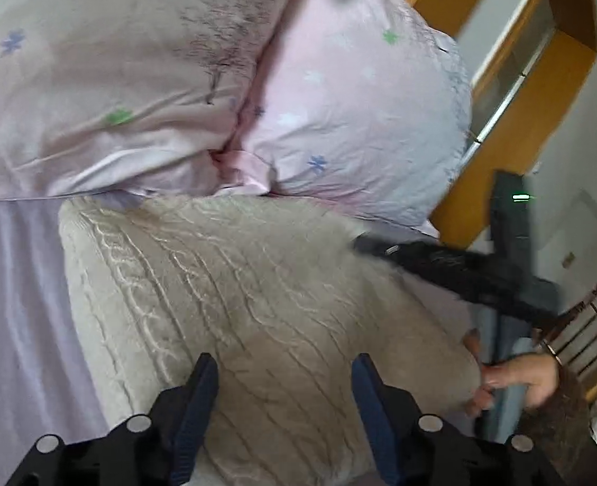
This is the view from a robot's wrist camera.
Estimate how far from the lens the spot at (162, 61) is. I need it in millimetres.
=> 228 mm.
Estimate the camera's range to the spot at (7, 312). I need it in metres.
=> 0.131 m.
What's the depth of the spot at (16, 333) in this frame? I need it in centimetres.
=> 12.6 cm.
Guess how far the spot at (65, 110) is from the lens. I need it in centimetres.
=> 18.5 cm.
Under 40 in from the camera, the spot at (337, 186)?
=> Yes.
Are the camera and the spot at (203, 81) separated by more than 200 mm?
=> Yes.
